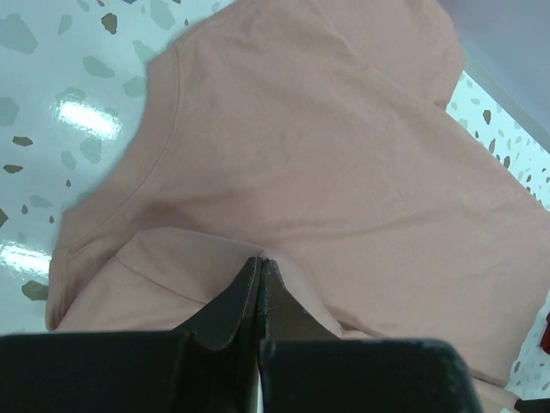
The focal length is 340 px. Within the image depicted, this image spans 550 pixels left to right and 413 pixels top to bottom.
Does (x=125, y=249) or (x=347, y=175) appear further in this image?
(x=347, y=175)

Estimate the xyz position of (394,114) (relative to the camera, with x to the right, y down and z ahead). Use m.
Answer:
(0.123, -0.103, 0.360)

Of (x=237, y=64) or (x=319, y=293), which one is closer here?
(x=237, y=64)

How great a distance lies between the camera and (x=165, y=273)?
0.909 feet

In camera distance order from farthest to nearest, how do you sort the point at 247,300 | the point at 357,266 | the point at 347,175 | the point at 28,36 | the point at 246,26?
1. the point at 357,266
2. the point at 347,175
3. the point at 246,26
4. the point at 28,36
5. the point at 247,300

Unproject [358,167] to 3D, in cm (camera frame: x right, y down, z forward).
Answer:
(8.2, -4.4, 35.2)

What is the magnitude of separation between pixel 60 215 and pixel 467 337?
1.708ft

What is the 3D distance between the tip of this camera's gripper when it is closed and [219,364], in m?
0.103

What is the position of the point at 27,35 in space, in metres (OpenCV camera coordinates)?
(-0.170, -0.116, 0.222)

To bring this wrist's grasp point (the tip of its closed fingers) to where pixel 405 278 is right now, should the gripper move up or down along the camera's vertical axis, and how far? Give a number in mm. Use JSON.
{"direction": "down", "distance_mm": 59}

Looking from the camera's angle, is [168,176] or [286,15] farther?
[286,15]

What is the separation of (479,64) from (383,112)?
163mm

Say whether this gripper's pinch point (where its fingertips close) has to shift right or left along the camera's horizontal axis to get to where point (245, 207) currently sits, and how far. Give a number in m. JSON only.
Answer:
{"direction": "left", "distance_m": 0.024}

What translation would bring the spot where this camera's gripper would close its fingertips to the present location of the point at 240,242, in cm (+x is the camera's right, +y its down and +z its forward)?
(-2.9, 0.6, 15.8)

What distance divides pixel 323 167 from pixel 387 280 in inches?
6.33

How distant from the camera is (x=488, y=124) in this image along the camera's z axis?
42.8 centimetres

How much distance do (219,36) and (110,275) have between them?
0.210m

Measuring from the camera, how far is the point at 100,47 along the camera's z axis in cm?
24.0

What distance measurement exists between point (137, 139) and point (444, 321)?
436 mm

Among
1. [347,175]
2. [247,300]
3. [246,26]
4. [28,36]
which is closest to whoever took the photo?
[247,300]

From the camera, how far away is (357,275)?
37.3cm

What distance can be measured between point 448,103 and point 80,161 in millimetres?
385

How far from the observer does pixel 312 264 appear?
345 millimetres

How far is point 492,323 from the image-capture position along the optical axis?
498 mm

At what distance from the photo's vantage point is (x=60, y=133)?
0.238 m

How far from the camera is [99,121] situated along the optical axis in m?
0.247

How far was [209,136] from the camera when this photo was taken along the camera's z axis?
0.926 feet
